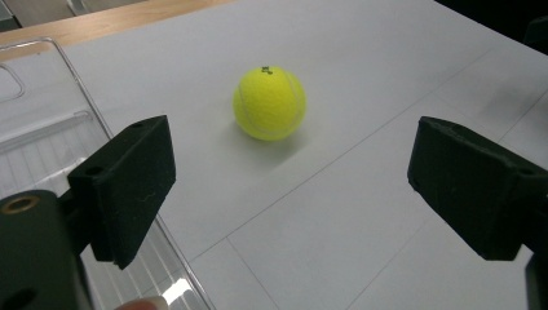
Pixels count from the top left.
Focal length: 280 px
<question>How much is the width of the ball?
(1) 6cm
(2) 2cm
(3) 4cm
(4) 10cm</question>
<answer>(1) 6cm</answer>
<question>Estimate the camera's range to the ball.
(1) 16cm
(2) 23cm</question>
<answer>(2) 23cm</answer>
